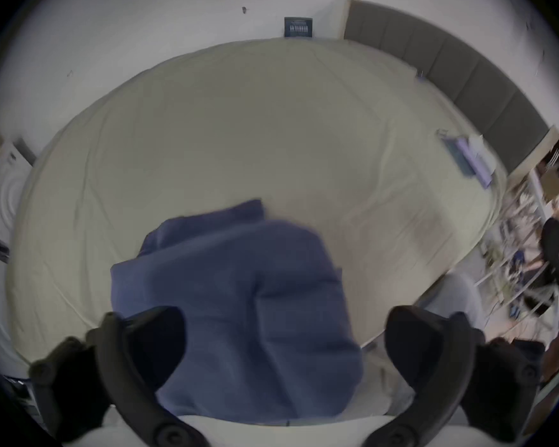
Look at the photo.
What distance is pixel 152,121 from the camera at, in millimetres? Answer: 278 mm
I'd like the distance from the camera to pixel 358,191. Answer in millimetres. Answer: 229 mm
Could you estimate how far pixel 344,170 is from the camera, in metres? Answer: 0.241 m
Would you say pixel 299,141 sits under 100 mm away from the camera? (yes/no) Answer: No
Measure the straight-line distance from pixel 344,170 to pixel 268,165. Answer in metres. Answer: 0.107 m
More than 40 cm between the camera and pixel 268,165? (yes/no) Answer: No
